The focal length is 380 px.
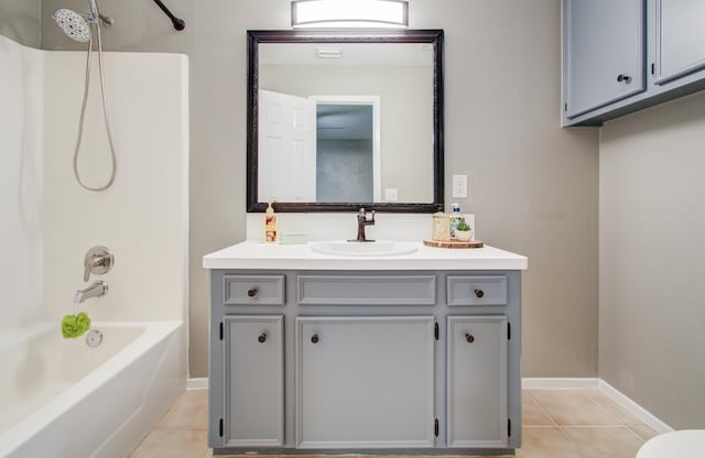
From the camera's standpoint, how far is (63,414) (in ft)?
3.53

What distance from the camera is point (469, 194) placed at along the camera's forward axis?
6.62ft

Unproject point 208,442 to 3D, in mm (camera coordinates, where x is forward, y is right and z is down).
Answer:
(1432, -541, 802)

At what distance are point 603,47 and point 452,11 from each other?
2.46 ft

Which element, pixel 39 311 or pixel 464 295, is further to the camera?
pixel 39 311

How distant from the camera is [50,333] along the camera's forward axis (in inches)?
68.8

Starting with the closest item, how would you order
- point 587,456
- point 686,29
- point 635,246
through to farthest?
1. point 686,29
2. point 587,456
3. point 635,246

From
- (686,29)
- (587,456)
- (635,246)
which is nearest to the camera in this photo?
(686,29)

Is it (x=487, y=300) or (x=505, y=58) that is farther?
(x=505, y=58)

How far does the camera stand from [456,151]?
2012 mm

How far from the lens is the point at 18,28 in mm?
1837

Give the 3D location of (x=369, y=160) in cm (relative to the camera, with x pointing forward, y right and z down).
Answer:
(194, 9, -35)

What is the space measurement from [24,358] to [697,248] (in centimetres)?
280

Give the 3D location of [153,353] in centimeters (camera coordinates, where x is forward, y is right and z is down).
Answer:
(165, -86, 54)

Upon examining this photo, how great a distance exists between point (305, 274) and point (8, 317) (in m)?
1.46

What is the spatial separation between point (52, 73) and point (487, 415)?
2.50 meters

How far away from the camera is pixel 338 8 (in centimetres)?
191

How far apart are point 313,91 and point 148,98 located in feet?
2.72

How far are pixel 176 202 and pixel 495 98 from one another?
68.5 inches

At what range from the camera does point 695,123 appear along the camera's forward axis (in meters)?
1.49

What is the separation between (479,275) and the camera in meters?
1.42

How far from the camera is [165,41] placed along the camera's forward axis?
198 centimetres

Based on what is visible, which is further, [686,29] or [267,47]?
[267,47]
